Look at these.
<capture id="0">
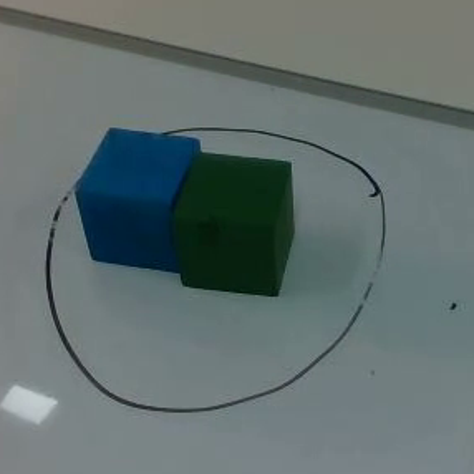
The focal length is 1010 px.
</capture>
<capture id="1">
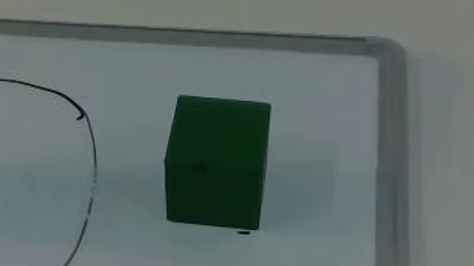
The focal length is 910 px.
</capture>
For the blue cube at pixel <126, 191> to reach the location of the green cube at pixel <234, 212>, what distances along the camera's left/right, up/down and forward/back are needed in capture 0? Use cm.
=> right 5.2, down 1.2, back 1.3
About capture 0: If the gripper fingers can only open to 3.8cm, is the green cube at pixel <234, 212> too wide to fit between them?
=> Yes.
